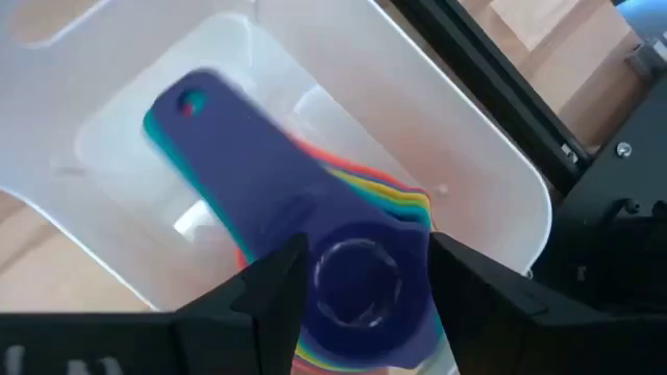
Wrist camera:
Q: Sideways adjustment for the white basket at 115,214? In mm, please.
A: Left 121 mm.
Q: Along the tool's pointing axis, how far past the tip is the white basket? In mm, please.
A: About 56 mm.
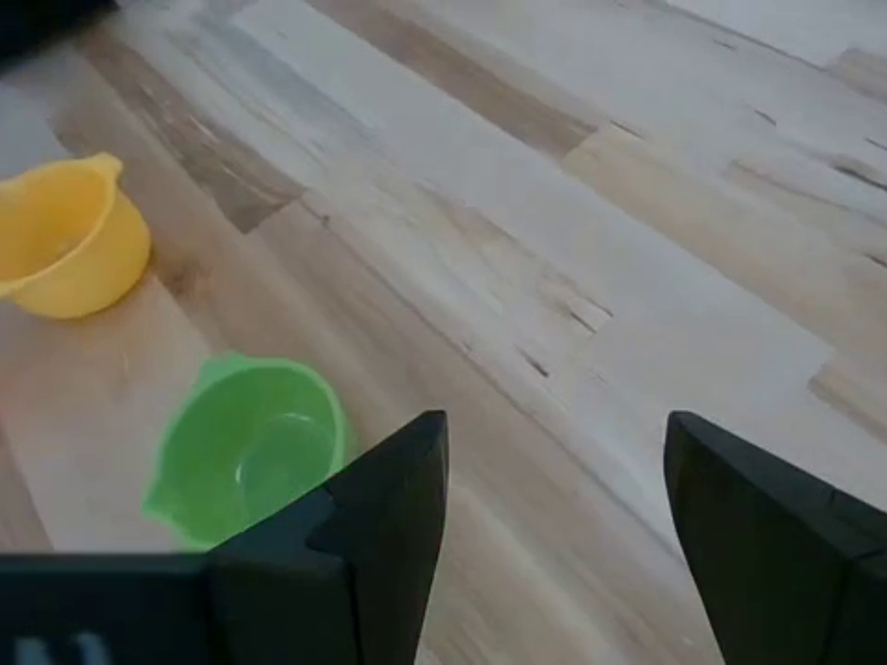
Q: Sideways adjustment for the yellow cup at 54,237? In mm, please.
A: Left 232 mm.
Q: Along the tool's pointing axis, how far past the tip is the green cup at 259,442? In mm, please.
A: About 104 mm.
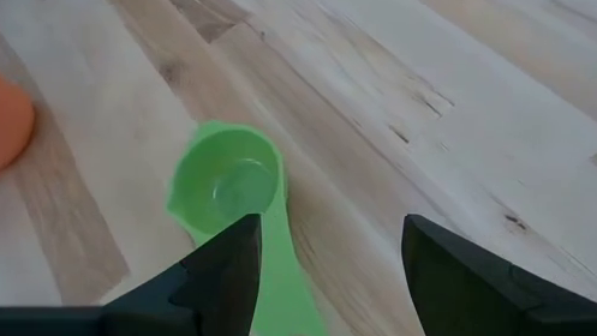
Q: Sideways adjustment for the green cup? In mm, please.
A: Left 54 mm.
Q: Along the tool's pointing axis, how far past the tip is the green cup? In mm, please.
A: About 128 mm.
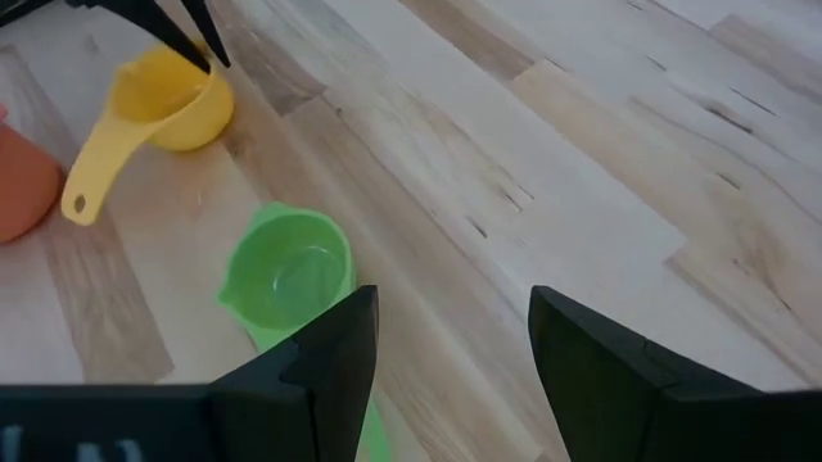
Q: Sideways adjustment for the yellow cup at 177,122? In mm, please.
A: Left 163 mm.
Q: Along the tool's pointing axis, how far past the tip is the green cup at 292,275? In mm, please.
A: About 119 mm.
